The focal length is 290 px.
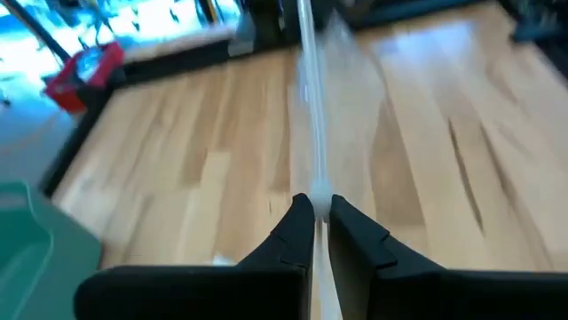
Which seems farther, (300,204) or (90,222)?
(90,222)

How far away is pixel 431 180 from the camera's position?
0.985 feet

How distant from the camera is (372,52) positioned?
0.45 metres

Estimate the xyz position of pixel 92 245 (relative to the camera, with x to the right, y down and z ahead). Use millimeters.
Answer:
(-232, 99, 340)

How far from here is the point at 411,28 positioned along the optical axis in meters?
0.46

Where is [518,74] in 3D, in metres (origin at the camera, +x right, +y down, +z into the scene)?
(0.286, -0.109, 0.349)

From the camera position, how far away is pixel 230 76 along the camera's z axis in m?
0.53

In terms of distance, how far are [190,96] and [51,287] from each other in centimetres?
34.8

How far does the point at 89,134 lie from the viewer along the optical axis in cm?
53.9

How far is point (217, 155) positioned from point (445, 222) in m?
0.29

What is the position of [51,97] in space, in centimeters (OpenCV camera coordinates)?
(-172.4, -47.8, 207.5)

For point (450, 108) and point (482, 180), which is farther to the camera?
point (450, 108)

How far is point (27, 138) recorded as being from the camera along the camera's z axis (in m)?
2.06

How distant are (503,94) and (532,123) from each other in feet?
0.16

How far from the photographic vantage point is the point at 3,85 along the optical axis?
9.249ft

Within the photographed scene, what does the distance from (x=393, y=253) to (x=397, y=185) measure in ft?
0.86

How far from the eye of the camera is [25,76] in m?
2.77

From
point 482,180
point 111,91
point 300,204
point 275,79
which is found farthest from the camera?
point 111,91

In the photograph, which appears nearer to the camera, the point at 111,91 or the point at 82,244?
the point at 82,244

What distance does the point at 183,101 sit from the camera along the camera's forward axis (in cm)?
51.9

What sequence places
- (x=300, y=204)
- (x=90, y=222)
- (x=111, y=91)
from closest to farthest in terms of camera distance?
1. (x=300, y=204)
2. (x=90, y=222)
3. (x=111, y=91)

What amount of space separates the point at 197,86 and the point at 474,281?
1.828 feet

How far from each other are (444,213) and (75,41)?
353.2 cm
